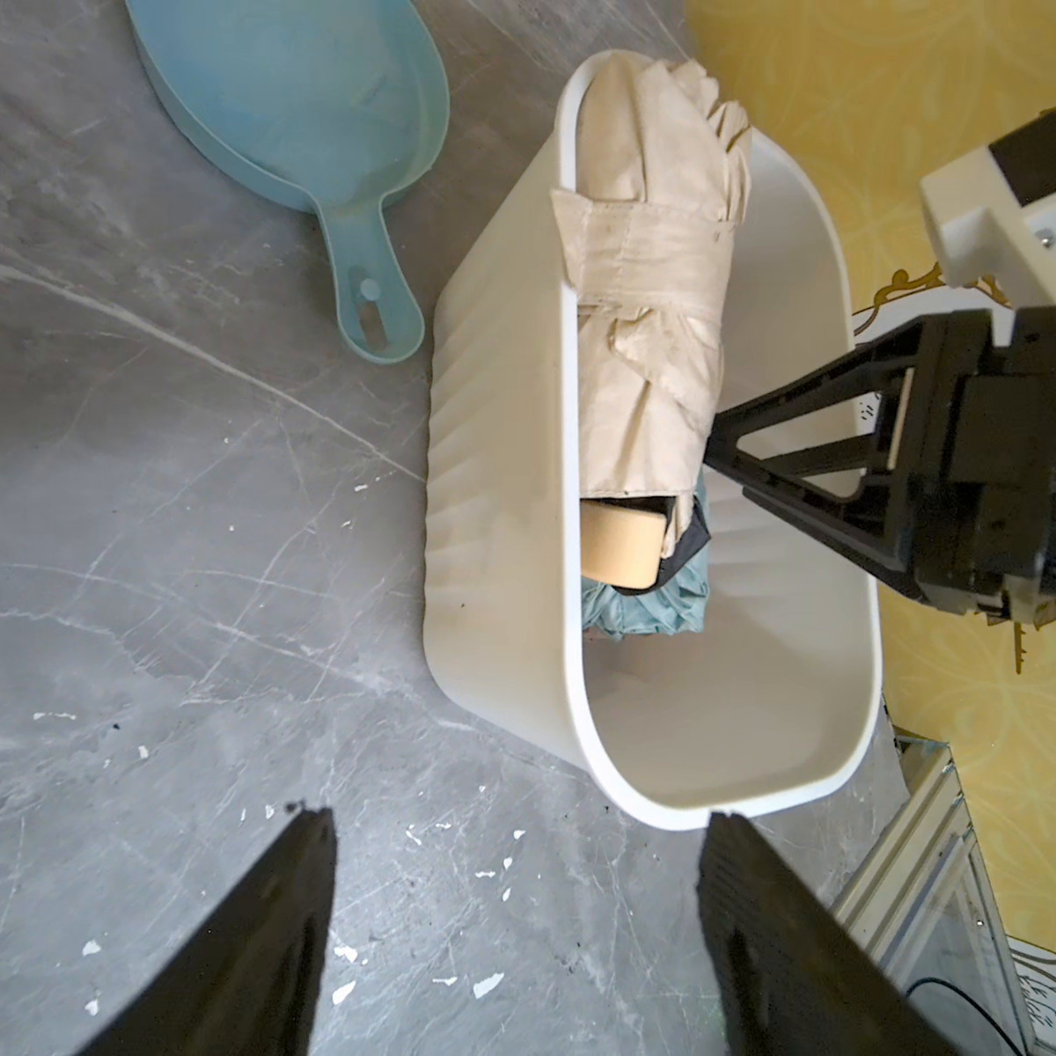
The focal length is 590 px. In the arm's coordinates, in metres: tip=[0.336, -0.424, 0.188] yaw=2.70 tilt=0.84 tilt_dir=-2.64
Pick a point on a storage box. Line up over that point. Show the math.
Storage box: at (492, 458)
Spot straight below the gripper: (271, 715)
Offset right in the picture ≈ 0.053 m
Offset up in the picture ≈ 0.089 m
Picture right, in the arm's axes = (cos(yaw), sin(yaw)) = (cos(2.70), sin(2.70)) = (-0.904, 0.427)
Picture up, in the arm's axes = (-sin(yaw), cos(yaw)) = (-0.427, -0.904)
Move = offset right × picture right + offset up × picture up = 0.053 × (-0.904, 0.427) + 0.089 × (-0.427, -0.904) = (-0.086, -0.058) m
Goal = tip + move = (0.336, -0.424) + (-0.086, -0.058) = (0.250, -0.482) m
Length of the move = √((-0.086)² + (-0.058)²) = 0.104 m
Already lined up (within 0.02 m)? 0.104 ≥ 0.02, so no
